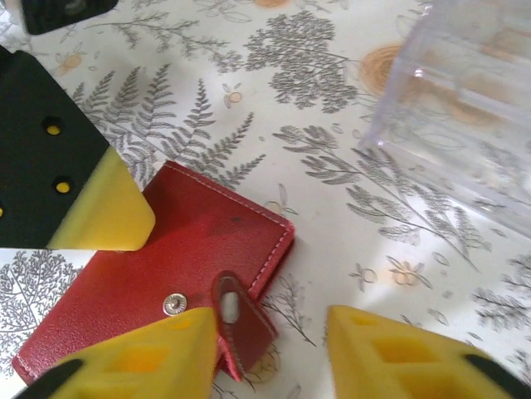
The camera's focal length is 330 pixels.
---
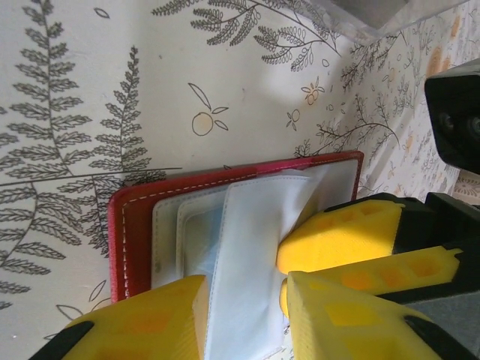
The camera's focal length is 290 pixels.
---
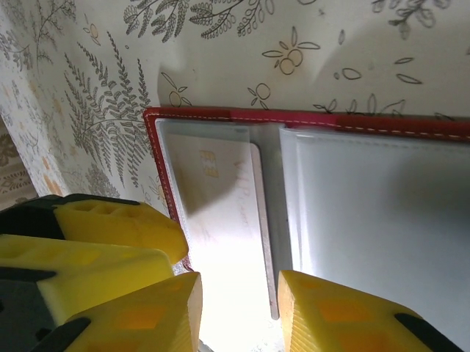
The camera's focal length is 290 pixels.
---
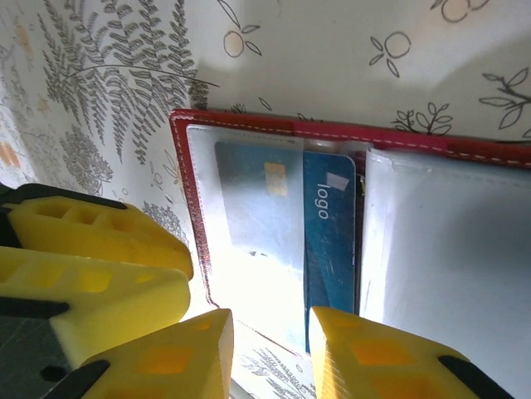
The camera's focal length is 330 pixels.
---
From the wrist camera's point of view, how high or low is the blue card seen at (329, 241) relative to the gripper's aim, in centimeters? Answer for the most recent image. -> 1.4 cm up
